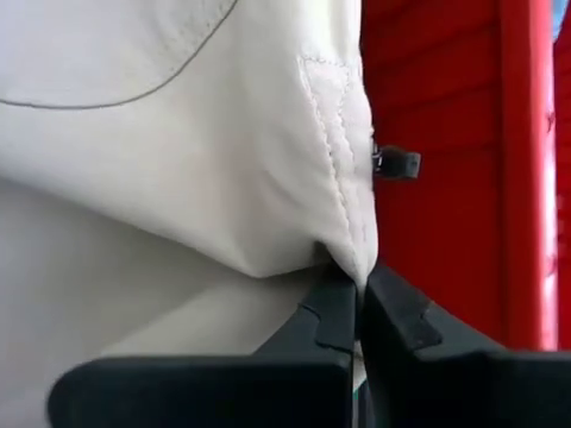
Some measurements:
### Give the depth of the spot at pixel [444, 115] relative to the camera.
21 centimeters.

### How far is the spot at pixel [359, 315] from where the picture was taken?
9 centimeters.

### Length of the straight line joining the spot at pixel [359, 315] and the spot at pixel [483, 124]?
15 centimeters.

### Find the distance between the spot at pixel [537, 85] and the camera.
17 centimeters.

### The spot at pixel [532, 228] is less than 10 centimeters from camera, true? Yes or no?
No.

